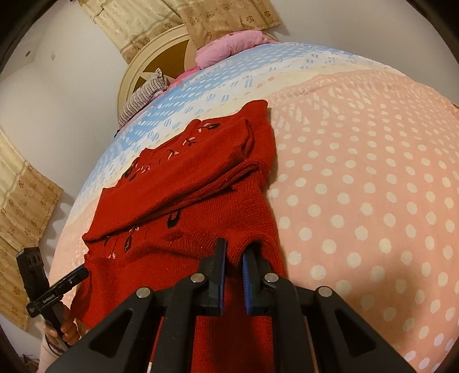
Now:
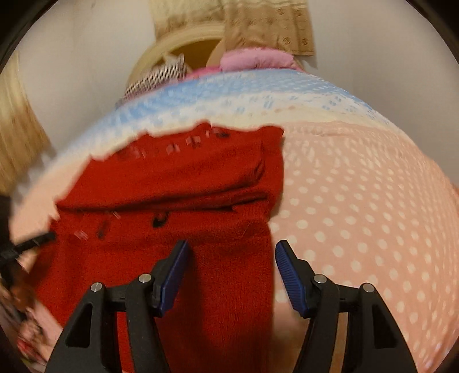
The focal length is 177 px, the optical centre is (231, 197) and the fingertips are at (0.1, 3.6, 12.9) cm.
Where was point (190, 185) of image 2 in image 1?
[191, 179]
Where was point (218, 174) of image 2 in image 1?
[212, 161]
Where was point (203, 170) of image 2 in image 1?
[200, 161]
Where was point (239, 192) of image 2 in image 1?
[232, 170]
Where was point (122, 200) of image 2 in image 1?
[137, 213]
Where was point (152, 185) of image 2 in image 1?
[160, 191]
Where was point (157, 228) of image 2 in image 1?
[172, 226]
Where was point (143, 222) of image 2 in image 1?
[158, 226]
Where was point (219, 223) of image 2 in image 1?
[224, 204]
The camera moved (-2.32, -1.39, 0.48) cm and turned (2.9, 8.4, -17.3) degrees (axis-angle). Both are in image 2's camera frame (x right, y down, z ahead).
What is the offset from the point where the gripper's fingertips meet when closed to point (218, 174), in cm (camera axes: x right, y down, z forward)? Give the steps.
In image 1: (212, 161)
Lens distortion: small
Corrected for the turn = (212, 161) rotated by (-2.9, -8.4, 17.3) degrees = (196, 161)
Disparity in x = 196 - 218 = -22 px
Pixels from centre = 196 - 231 = -35 px
Depth = (focal length × move right - pixels from centre × move ahead) / disparity = (177 × (-2.32) - (-35) × 0.48) / (-22) = (-410.64 - (-16.8)) / (-22) = -393.84 / (-22) = 17.9 cm
Right of the camera = (x - centre x) × depth / focal length = (218 - 231) × 17.9 / 177 = -1.3 cm
Down from the camera = (y - centre y) × depth / focal length = (174 - 197) × 17.9 / 177 = -2.3 cm
From the fingertips = (right, down, depth) - fingertips = (-1.3, -2.3, 17.9) - (0.1, 3.6, 12.9) = (-1.4, -5.9, 5.0) cm
Is that point where the fingertips would close? no
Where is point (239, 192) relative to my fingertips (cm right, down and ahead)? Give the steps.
In image 1: (232, 170)
Lens distortion: small
Corrected for the turn = (232, 170) rotated by (-2.9, -8.4, 17.3) degrees = (213, 176)
Disparity in x = 213 - 239 = -26 px
Pixels from centre = 213 - 231 = -18 px
Depth = (focal length × move right - pixels from centre × move ahead) / disparity = (177 × (-2.32) - (-18) × 0.48) / (-26) = (-410.64 - (-8.64)) / (-26) = -402 / (-26) = 15.5 cm
Right of the camera = (x - centre x) × depth / focal length = (239 - 231) × 15.5 / 177 = 0.7 cm
Down from the camera = (y - centre y) × depth / focal length = (192 - 197) × 15.5 / 177 = -0.4 cm
From the fingertips = (right, down, depth) - fingertips = (0.7, -0.4, 15.5) - (0.1, 3.6, 12.9) = (0.6, -4.0, 2.6) cm
Is that point where the fingertips would close? no
